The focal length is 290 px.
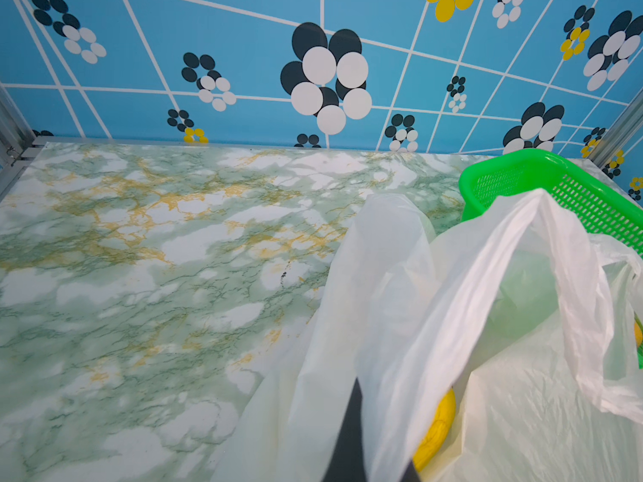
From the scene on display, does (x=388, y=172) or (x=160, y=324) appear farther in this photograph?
(x=388, y=172)

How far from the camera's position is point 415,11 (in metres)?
0.41

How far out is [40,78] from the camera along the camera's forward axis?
460 millimetres

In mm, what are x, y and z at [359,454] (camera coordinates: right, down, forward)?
(9, 43, 63)

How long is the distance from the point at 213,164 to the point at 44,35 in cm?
23.7

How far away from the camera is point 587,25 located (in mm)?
431

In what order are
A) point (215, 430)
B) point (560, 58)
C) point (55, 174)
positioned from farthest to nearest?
point (560, 58) > point (55, 174) > point (215, 430)

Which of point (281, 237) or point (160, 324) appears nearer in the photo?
point (160, 324)

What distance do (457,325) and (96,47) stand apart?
56.4 cm

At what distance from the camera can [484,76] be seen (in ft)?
1.61

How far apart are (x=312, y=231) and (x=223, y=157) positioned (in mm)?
204

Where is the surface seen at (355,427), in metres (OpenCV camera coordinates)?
(0.009, 0.042, 0.071)

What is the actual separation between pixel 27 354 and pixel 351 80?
50.2 cm

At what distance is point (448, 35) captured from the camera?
440 millimetres

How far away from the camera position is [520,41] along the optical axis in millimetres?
449

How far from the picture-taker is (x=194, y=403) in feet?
0.93

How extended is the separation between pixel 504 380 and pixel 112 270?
16.20 inches

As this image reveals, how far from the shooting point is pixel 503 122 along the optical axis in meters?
0.57

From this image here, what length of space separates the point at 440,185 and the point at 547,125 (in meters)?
0.35

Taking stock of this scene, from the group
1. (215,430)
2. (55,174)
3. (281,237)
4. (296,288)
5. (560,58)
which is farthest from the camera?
(560,58)

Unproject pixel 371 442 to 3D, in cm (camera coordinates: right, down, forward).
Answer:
(1.2, 4.3, 6.7)

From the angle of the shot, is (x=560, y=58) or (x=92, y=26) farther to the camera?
(x=560, y=58)

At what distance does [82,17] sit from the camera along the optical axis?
1.347 ft
